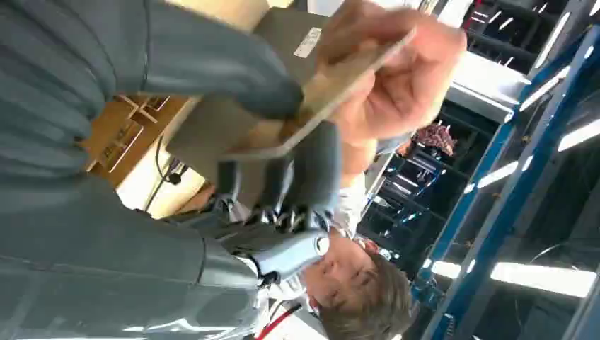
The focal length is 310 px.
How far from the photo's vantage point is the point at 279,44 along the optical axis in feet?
1.75

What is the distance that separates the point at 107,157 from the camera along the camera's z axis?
0.30 m

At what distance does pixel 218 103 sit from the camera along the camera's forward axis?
521mm

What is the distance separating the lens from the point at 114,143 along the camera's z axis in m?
0.30

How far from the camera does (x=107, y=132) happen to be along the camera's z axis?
0.29 metres

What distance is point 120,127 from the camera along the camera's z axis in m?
0.30

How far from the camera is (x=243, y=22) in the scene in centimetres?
54.7
